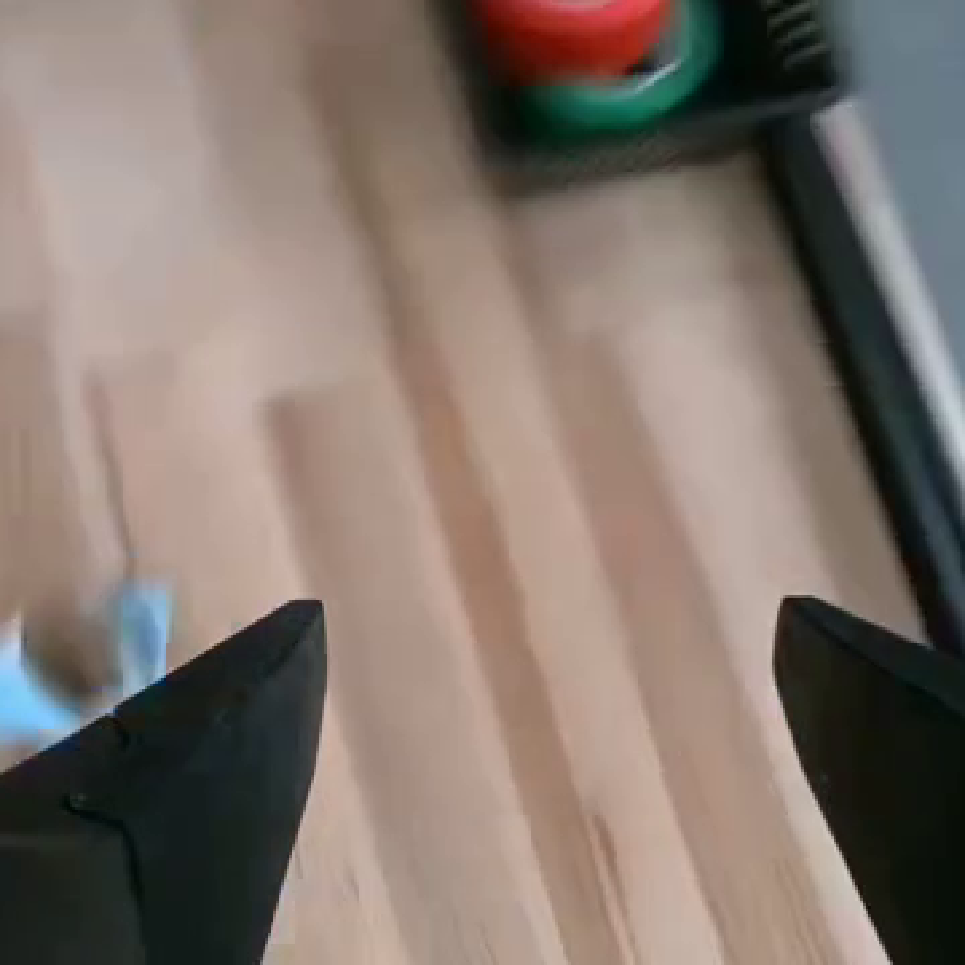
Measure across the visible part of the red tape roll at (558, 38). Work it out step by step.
Physical size ≈ 5.0 cm
Opposite edges: (491, 41), (658, 41)
Size in pixels = 658 − 491 = 167 px
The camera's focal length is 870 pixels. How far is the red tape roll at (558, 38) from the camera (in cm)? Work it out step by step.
Distance = focal length × physical size ÷ size in pixels = 870 × 5.0 ÷ 167 = 26.0 cm
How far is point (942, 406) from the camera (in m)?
0.285
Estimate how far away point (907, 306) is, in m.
0.291
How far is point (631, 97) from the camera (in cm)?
26.4
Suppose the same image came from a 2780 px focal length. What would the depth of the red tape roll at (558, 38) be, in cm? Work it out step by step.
Distance = focal length × physical size ÷ size in pixels = 2780 × 5.0 ÷ 167 = 83.2 cm
